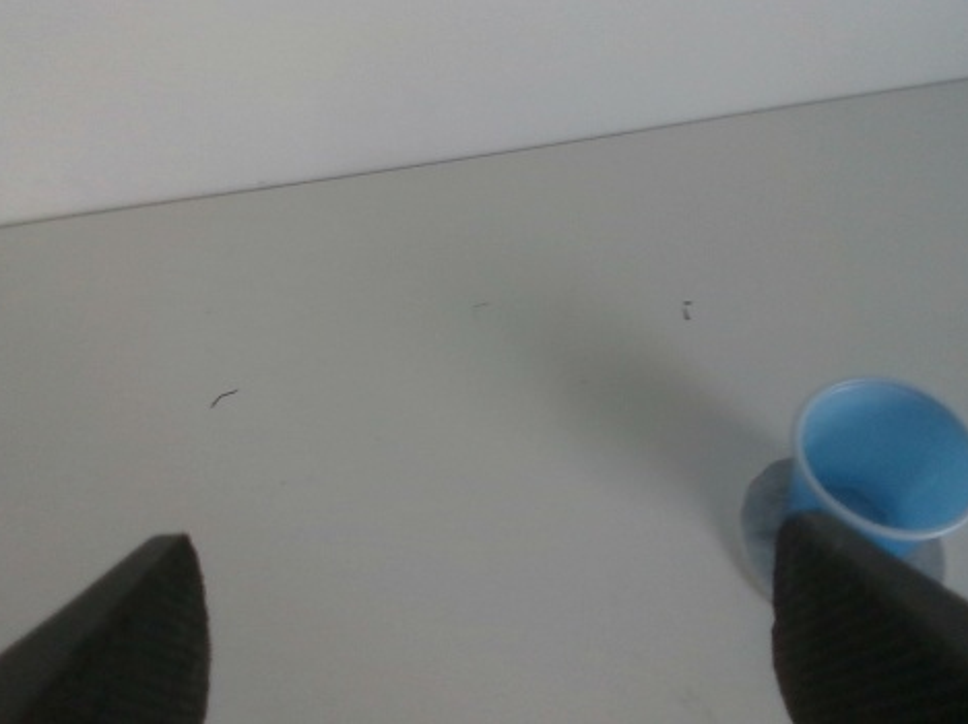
Projected onto the approach axis, the distance from the fingertips to the cup located at (886, 463) comes to 25 centimeters.
In the left-right direction, the cup located at (886, 463) is displaced from the claw by 18 centimeters right.
